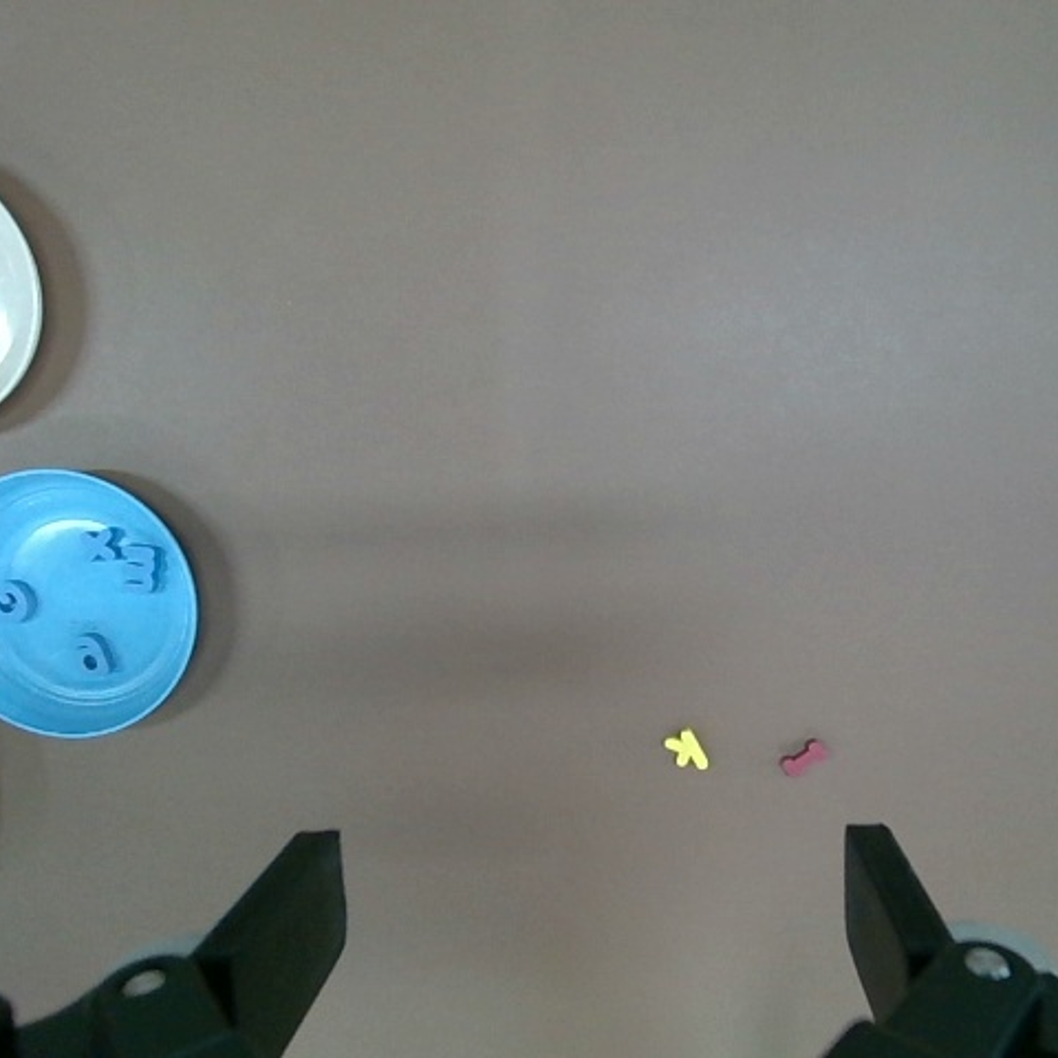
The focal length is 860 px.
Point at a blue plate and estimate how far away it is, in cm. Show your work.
Location: (69, 616)
Edge pixels: (69, 472), (69, 737)
Span in the image = 737 - 472 = 265 px
Physical span ≈ 19.7 cm
Depth = focal length * physical span / span in the image = 860 * 19.7 / 265 = 63.9 cm
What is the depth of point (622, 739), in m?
0.642
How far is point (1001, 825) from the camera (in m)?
0.645
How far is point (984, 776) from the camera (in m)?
0.639
